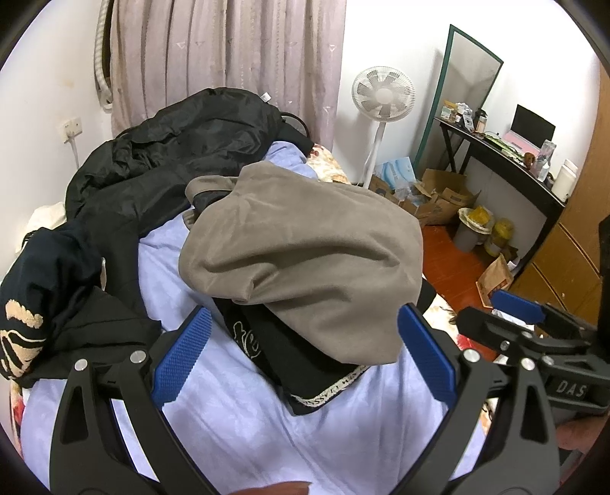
Operator: the depth at the grey-brown garment at (305, 259)? Reply in plain English. Write 'unknown' for anything that's not in the picture.
Robot: It's 25.7 centimetres away.
Operator: Work out how far point (375, 69) is from the camera's viewpoint. Reply in plain English.
Robot: Estimated at 85.0 centimetres.
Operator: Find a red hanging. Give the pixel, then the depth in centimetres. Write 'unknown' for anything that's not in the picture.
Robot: unknown
Operator: Which would the camera see as farther away: point (193, 79) or the black garment at (305, 362)? Reply in plain English. Write 'unknown' for anything that's not in the picture.
Robot: Looks like point (193, 79).
